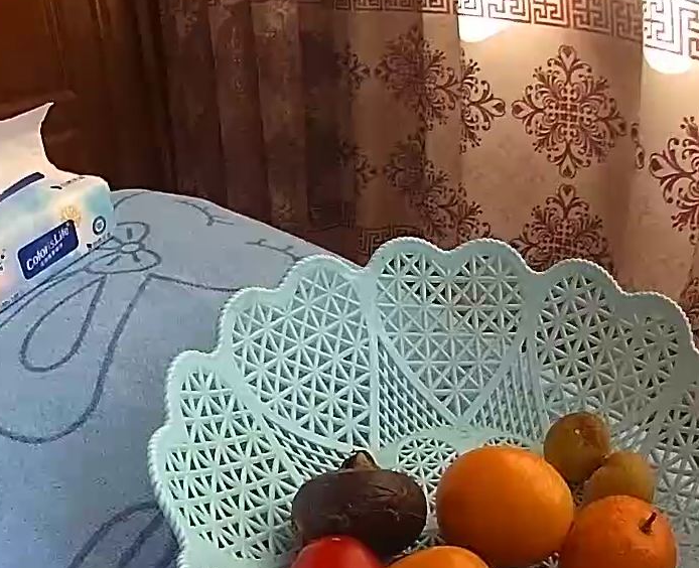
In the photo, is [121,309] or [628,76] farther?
[628,76]

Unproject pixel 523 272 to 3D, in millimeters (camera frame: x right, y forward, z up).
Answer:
(77, 266, 8)

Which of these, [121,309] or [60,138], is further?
[60,138]

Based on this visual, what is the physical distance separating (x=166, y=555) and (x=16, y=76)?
3.946 ft

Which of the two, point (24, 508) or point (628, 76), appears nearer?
point (24, 508)

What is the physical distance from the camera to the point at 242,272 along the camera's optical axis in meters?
0.359

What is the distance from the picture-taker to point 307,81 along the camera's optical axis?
92.4 cm

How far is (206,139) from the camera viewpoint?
1.028 meters

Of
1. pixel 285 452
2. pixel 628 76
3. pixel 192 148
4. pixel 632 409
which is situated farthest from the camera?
pixel 192 148

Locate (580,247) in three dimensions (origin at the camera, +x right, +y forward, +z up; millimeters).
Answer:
(281, 717, 55)

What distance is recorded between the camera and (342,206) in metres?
1.024

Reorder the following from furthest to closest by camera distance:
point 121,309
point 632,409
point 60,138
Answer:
point 60,138, point 121,309, point 632,409

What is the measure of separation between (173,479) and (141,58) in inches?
48.92

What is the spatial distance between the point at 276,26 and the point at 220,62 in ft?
0.375

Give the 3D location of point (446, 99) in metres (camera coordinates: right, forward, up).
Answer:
(0.131, 0.755, 0.233)

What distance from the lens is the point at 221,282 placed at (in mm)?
347

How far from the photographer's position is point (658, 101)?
46.1 cm

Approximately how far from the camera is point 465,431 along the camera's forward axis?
0.245 m

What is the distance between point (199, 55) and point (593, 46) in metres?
0.622

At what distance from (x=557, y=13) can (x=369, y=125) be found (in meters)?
0.395

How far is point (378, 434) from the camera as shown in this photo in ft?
0.780

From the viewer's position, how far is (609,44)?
60.0 centimetres

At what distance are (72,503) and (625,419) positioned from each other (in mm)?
220
